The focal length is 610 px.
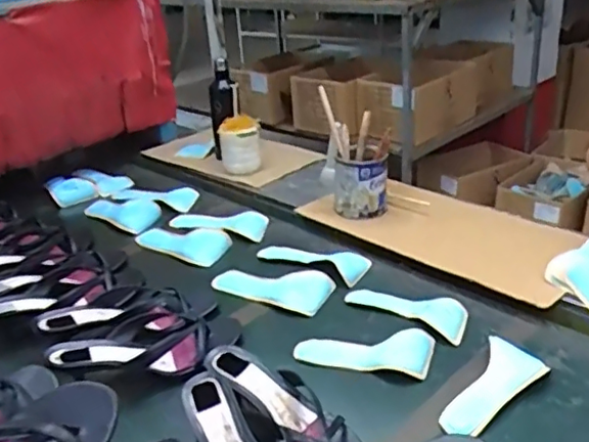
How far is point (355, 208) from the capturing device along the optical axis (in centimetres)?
118.2

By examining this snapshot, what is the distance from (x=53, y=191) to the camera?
1.441m

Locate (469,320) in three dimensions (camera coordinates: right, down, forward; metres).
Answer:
(0.260, 0.148, 0.911)

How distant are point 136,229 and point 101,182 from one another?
0.981 feet

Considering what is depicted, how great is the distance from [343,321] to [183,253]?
354 millimetres

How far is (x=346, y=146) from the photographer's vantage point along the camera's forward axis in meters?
1.232

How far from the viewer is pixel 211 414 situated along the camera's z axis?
0.691 metres

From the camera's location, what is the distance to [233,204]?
1.375 meters

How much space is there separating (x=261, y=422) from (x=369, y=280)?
1.330 feet

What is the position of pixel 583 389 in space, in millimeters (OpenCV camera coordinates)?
(357, 208, 760)

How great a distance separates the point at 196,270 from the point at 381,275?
330 mm

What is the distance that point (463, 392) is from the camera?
756 mm

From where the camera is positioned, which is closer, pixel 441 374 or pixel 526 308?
pixel 441 374

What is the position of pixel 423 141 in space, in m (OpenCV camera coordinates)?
(0.550, -0.337, 2.615)

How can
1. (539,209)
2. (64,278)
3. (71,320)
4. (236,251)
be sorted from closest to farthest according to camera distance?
(71,320)
(64,278)
(236,251)
(539,209)

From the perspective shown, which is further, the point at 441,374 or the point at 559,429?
the point at 441,374

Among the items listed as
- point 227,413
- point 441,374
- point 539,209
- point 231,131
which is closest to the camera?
point 227,413

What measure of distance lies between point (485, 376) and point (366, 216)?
1.579ft

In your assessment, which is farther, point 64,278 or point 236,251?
point 236,251

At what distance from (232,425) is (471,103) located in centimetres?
244.5

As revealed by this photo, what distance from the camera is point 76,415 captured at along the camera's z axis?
1.732ft

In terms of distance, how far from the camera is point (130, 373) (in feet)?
2.665

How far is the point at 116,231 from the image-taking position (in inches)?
51.01
